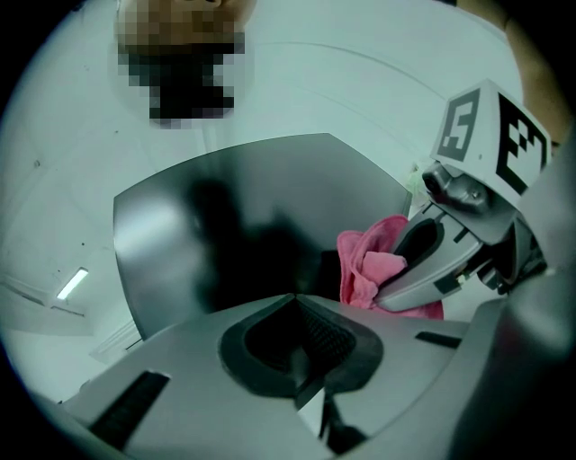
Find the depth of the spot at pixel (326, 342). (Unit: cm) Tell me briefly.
About 7.1 cm.

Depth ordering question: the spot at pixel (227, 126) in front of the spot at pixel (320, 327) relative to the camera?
No.

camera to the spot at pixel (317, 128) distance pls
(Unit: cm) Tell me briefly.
I'd estimate 77.8 cm.

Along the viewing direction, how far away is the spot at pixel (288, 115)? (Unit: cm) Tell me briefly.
Maybe 86.3 cm.

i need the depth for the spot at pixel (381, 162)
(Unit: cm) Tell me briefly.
61.6 cm from the camera.

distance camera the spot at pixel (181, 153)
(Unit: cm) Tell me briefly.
The spot at pixel (181, 153) sits about 162.4 cm away.

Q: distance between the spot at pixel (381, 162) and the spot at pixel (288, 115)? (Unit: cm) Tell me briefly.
~76.5 cm

